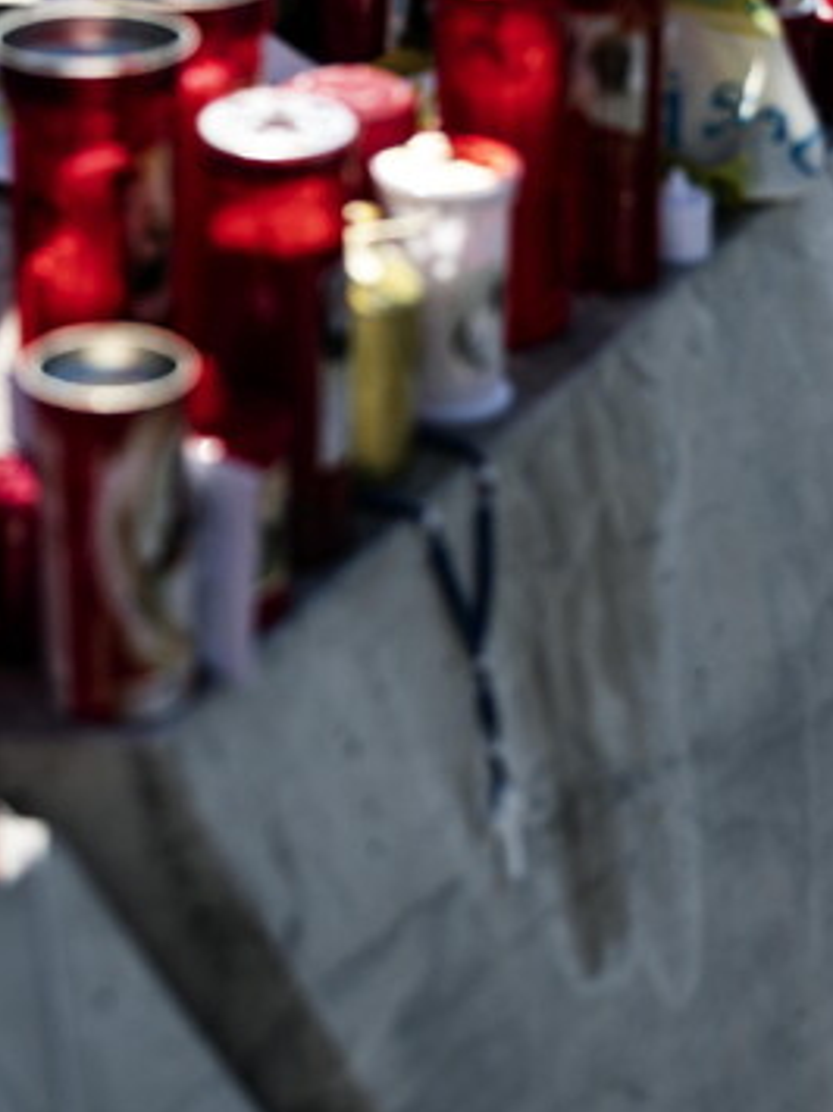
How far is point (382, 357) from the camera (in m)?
1.93
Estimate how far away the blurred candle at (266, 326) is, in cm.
178.4
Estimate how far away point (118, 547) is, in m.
1.61
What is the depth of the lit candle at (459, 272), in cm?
200.8
